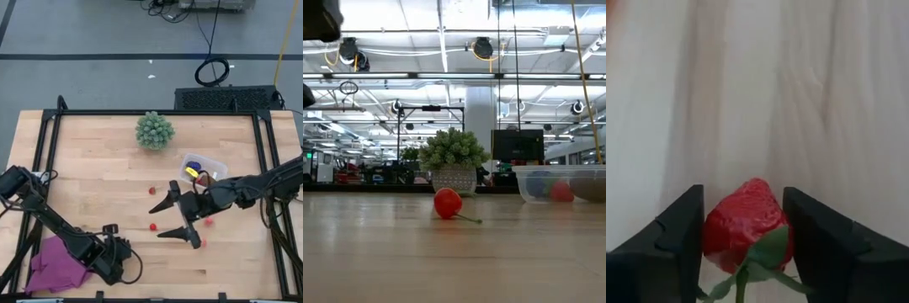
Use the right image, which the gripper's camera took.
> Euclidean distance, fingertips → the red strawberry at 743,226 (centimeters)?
2.5 cm.
